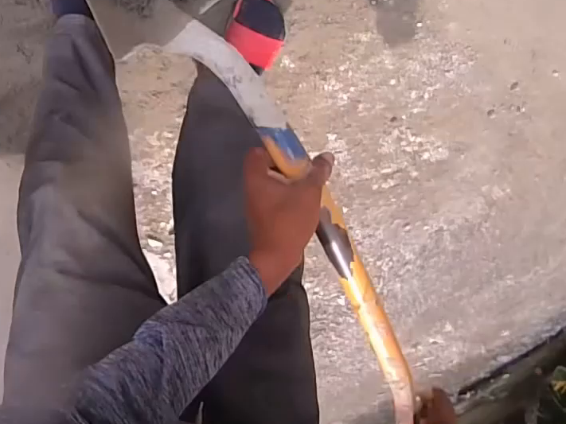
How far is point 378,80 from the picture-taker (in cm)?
108.7

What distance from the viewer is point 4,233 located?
3.054 feet

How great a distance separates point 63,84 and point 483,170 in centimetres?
117.5

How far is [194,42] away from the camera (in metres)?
0.44

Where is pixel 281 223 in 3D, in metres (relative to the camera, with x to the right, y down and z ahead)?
(-0.001, 0.011, 0.452)

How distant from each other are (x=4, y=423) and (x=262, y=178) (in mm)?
321

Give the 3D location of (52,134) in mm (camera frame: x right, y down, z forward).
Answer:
(-335, -109, 652)

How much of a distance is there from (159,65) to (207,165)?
15.26 inches

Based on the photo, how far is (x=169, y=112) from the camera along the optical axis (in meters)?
1.11

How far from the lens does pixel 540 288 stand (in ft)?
6.95

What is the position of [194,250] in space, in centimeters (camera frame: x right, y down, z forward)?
(-13.4, 6.0, 74.9)

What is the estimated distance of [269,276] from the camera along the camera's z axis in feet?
1.47

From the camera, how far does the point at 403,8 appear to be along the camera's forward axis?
3.113 ft

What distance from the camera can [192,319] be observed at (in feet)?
1.31

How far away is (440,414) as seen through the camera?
0.74 metres
